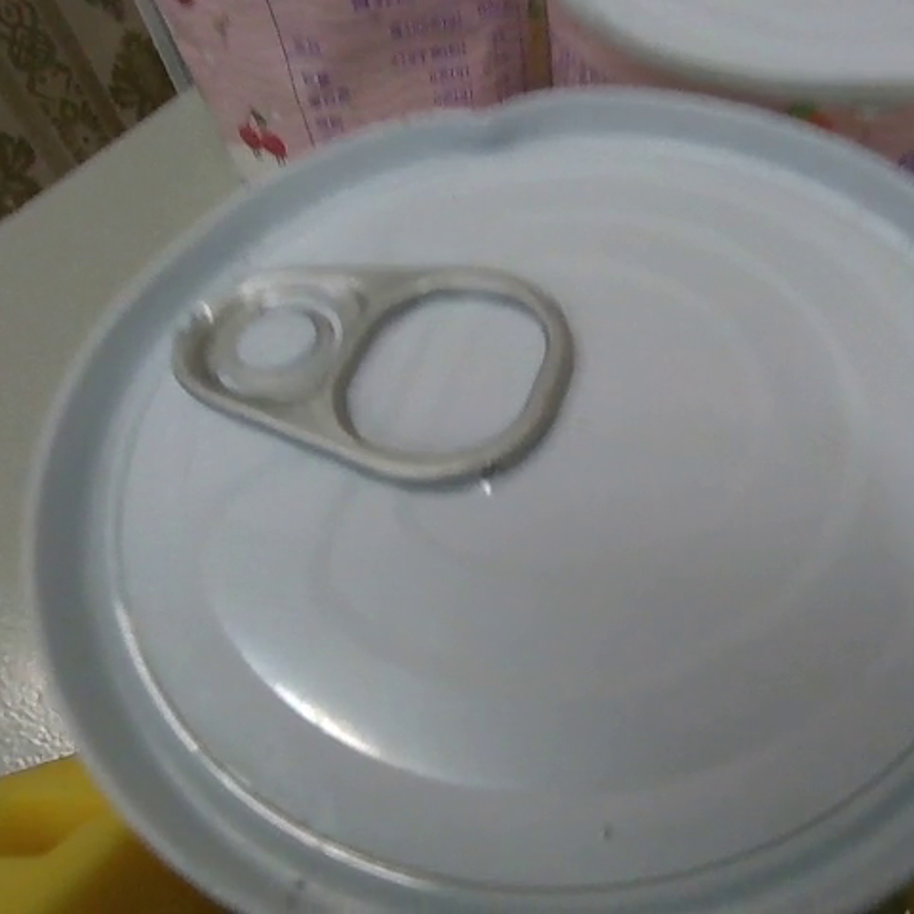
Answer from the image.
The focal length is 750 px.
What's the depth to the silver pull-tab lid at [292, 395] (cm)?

5.9cm.

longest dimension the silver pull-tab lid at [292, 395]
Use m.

0.032m.

